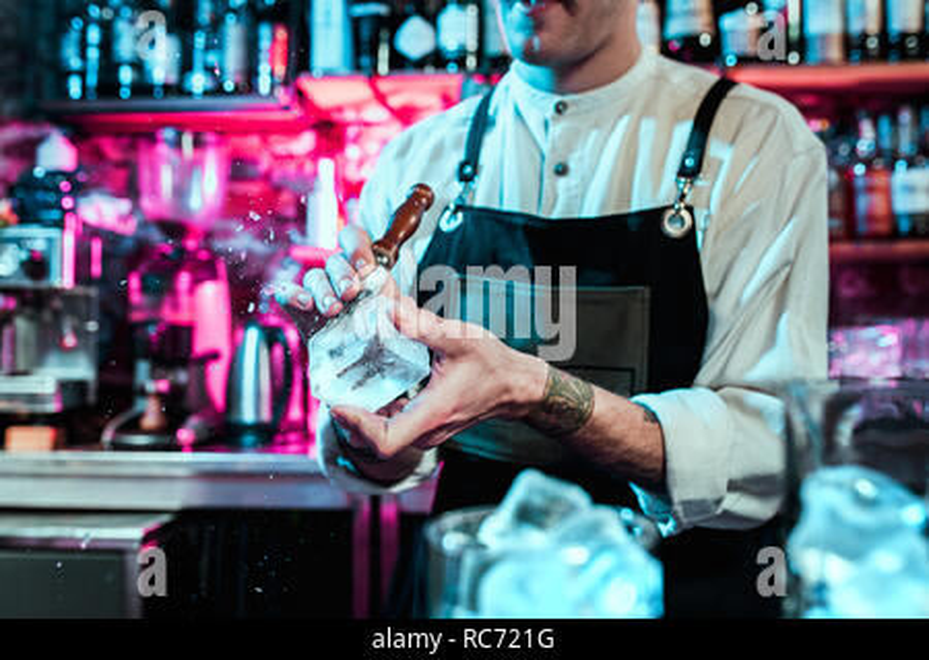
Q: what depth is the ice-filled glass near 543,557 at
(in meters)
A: 0.621 m.
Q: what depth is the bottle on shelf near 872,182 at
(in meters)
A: 2.139 m.
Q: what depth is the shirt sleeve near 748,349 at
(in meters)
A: 1.156 m.
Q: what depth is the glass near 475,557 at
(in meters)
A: 0.625 m.
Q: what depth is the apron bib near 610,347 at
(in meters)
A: 1.242 m.
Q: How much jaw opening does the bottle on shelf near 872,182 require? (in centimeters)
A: 7.0 cm.
